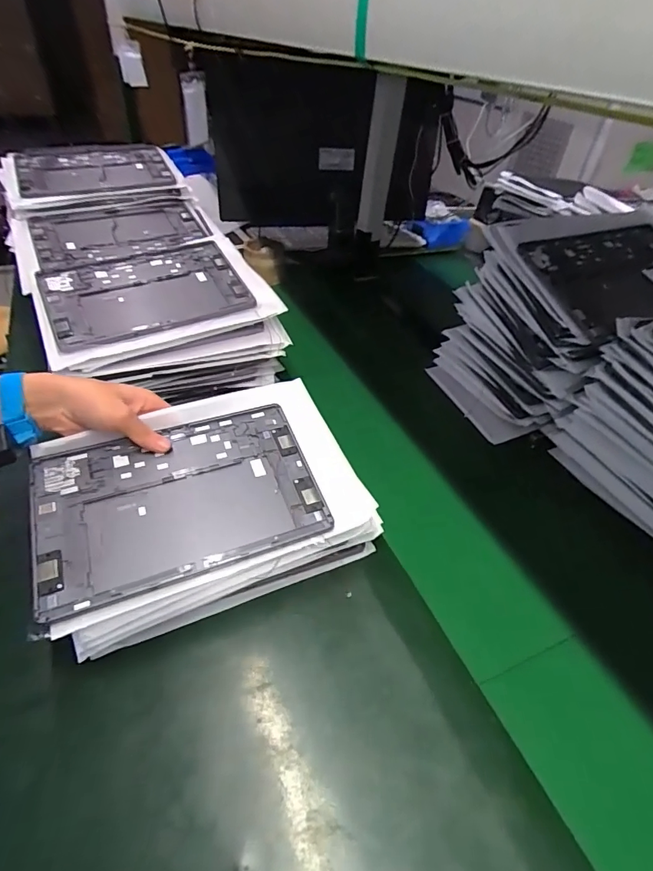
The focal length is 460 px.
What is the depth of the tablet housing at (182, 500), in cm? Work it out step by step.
Opposite edges: (31, 547), (304, 457)
Real size: about 27.5 cm
Apparent size = sqrt((304 - 31)^2 + (547 - 457)^2) = 287 px
Depth = focal length * real size / apparent size = 460 * 27.5 / 287 = 44.1 cm
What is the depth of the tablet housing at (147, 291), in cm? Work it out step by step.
Opposite edges: (45, 313), (238, 274)
Real size: about 27.4 cm
Apparent size = sqrt((238 - 45)^2 + (313 - 274)^2) = 197 px
Depth = focal length * real size / apparent size = 460 * 27.4 / 197 = 64.0 cm
